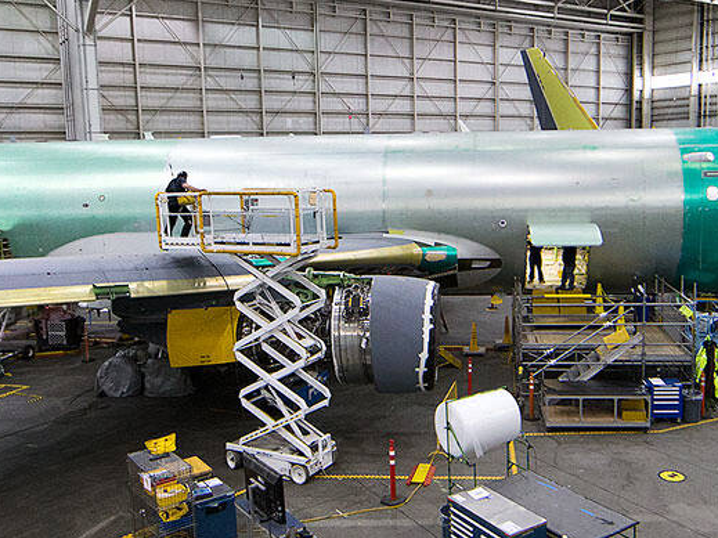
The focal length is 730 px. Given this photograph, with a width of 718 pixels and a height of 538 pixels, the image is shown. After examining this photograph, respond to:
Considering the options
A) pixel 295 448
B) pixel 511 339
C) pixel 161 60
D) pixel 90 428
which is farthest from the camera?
pixel 161 60

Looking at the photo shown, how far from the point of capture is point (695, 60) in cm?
5136

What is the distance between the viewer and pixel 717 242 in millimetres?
17564

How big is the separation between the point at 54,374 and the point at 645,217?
17.2 meters

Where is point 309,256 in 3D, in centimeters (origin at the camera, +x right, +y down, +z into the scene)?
(-87, -28, 1441)

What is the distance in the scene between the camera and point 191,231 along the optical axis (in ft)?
48.4

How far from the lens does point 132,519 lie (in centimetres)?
1298

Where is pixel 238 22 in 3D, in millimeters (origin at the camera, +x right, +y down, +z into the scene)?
(-6350, -13667, 40478)

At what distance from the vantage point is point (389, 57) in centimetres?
4479

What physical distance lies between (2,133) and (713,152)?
32.6m

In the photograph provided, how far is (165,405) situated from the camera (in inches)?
747

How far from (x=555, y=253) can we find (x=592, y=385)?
3230 millimetres

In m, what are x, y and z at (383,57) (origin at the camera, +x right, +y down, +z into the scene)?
(1.80, -13.21, 44.61)

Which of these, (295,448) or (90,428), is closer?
(295,448)

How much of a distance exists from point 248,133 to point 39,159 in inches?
895

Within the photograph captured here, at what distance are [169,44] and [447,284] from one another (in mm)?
26927

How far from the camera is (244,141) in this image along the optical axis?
798 inches

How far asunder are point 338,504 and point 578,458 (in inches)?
193

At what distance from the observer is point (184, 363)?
15.5 metres

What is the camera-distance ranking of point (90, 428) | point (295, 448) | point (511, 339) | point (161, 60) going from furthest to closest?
point (161, 60), point (511, 339), point (90, 428), point (295, 448)

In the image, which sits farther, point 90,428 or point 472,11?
point 472,11

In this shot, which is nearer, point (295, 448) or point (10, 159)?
point (295, 448)

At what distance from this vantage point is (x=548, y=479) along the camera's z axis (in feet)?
44.0
